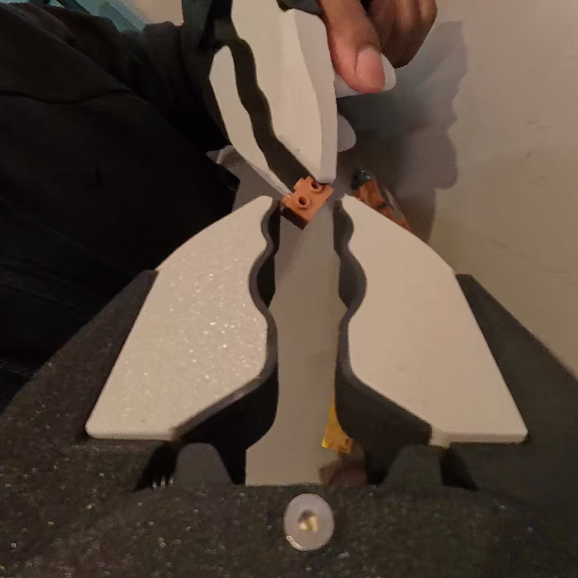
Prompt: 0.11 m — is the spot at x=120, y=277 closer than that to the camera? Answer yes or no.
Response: No

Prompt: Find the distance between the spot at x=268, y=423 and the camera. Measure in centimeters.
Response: 8.1 cm

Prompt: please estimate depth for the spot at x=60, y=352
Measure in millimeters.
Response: 78 mm

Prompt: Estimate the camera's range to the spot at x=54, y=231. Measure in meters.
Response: 0.253 m

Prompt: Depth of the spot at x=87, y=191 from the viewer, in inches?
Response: 10.7 in

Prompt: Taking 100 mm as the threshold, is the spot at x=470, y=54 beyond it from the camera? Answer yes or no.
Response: Yes

